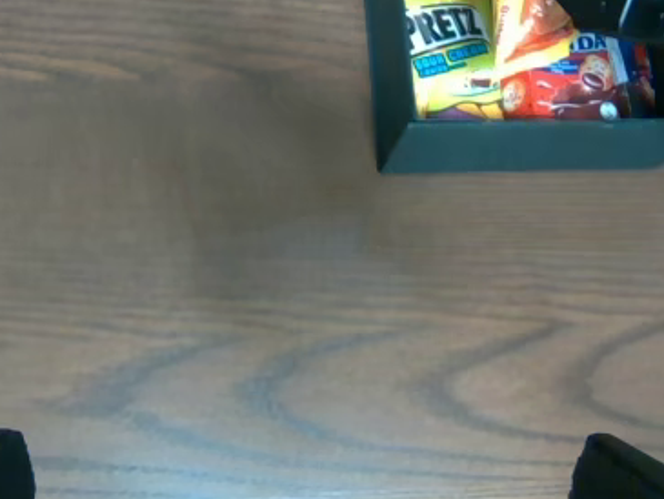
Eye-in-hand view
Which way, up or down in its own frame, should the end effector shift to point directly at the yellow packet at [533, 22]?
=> Up.
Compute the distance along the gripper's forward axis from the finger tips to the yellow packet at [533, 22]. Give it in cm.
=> ~31.9cm.
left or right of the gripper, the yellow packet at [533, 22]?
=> Right.
